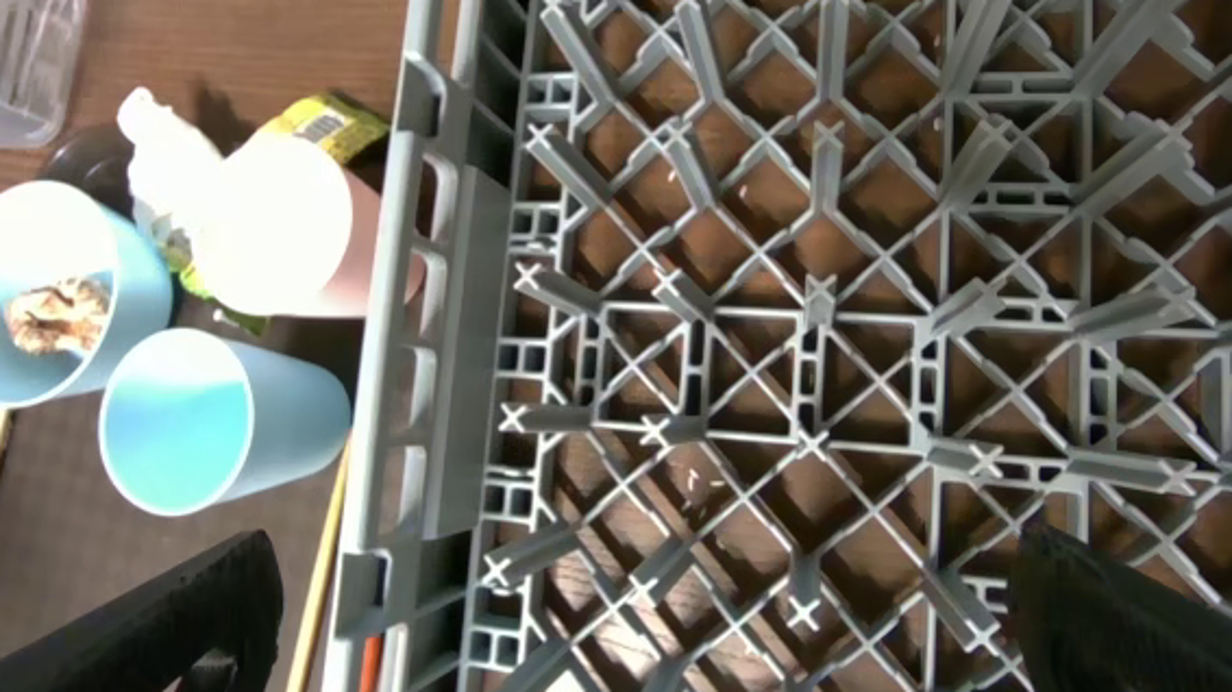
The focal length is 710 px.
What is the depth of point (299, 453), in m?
0.320
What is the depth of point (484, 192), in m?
0.322
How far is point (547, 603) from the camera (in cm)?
33.2
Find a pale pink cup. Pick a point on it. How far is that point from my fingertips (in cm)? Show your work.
Where the fingertips would meet: at (649, 588), depth ≈ 9.5 cm
Pale pink cup: at (288, 225), depth ≈ 29.4 cm
Forward = object depth - fingertip depth = 29.4 - 9.5 = 19.9 cm
Right of the fingertips ≈ -15.1 cm
Down from the fingertips ≈ -7.8 cm
Straight-line distance = √(forward² + right² + down²) = √(19.9² + (-15.1)² + (-7.8)²) = 26.2 cm
